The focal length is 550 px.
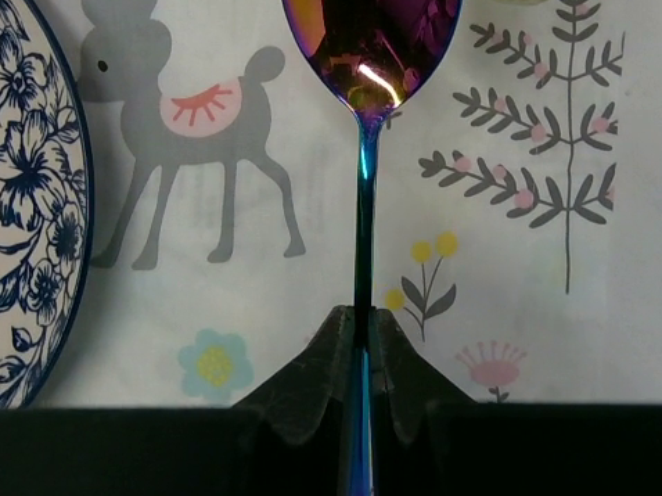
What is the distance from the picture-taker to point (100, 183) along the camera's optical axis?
18.7 cm

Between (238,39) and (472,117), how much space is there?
0.08m

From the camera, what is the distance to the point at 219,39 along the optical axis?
18.5cm

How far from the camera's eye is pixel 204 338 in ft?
0.63

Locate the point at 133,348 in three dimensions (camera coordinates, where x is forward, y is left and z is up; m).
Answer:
(0.191, 0.068, -0.034)

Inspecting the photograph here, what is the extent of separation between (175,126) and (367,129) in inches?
3.43

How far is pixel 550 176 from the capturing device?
189mm

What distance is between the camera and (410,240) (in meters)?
0.19

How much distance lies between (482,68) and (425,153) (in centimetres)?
3.5

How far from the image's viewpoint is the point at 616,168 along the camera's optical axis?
0.19 meters

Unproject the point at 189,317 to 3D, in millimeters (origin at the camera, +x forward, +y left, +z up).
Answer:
(191, 49, -24)

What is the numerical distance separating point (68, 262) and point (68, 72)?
0.06 m

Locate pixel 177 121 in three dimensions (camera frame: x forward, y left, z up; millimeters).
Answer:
(186, 51, 43)

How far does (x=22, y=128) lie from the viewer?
180mm

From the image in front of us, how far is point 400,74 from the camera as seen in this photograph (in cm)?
12.1

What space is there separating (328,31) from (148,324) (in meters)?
0.12

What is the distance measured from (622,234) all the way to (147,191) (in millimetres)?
168

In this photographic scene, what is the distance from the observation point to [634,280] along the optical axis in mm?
192
